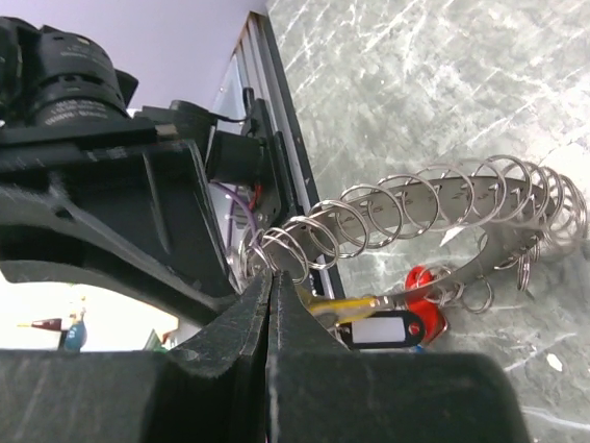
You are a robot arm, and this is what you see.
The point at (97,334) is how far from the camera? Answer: About 197.8 centimetres.
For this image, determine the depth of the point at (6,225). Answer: About 18.1 centimetres.
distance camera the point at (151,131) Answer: About 19.1 centimetres.
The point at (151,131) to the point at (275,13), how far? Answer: About 46.5 centimetres.
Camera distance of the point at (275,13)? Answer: About 57.9 centimetres.
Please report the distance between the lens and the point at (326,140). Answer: About 40.1 centimetres.
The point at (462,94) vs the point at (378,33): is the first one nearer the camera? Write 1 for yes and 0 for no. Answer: 1
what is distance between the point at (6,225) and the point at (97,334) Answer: About 206.1 centimetres.
